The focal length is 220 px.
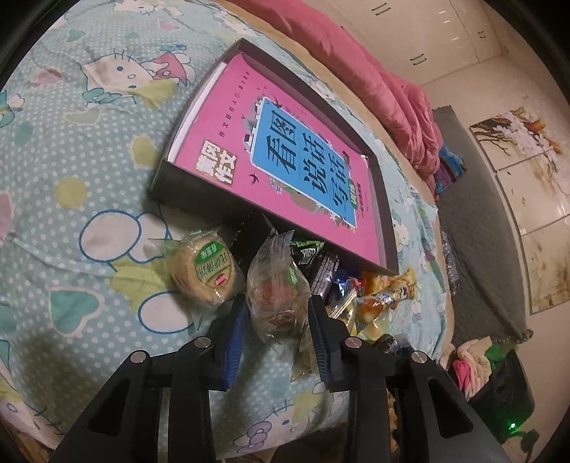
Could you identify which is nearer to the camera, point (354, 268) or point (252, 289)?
point (252, 289)

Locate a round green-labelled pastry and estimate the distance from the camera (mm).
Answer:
(203, 267), 108 mm

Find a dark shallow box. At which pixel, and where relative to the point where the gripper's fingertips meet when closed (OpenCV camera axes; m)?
(167, 178), offset (-0.059, -0.069, -0.030)

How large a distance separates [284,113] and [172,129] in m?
0.151

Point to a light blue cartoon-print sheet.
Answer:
(71, 178)

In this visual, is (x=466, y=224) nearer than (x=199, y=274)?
No

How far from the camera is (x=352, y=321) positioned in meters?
0.169

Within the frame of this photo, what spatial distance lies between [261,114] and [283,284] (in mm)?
181

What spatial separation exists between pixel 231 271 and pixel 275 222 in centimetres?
4.0

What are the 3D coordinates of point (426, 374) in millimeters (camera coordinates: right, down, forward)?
(50, 44, 52)

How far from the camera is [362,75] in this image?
50.0cm

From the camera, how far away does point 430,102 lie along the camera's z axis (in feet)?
5.063

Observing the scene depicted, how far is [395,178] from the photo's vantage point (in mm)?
493

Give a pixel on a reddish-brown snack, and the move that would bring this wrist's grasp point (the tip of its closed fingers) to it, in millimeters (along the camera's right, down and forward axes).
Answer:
(276,296), offset (-2, -8, -18)

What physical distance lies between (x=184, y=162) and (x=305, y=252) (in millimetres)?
101

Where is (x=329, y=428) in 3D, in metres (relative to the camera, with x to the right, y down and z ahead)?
(0.057, 0.215, 0.185)

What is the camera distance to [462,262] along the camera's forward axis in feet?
3.588

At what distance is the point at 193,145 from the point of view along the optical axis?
0.137 m

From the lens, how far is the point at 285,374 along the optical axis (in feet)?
0.497

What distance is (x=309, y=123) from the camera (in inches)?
10.50

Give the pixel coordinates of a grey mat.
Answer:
(474, 249)

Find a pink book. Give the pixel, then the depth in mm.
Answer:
[285, 153], 209 mm

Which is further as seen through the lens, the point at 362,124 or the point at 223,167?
the point at 362,124
